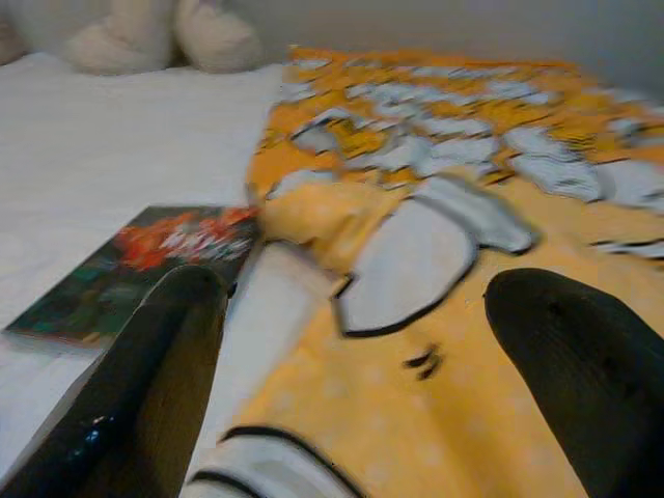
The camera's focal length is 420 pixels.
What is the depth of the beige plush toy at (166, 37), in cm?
106.8
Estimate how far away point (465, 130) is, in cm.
67.9
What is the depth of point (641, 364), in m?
0.062
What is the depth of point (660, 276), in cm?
25.7
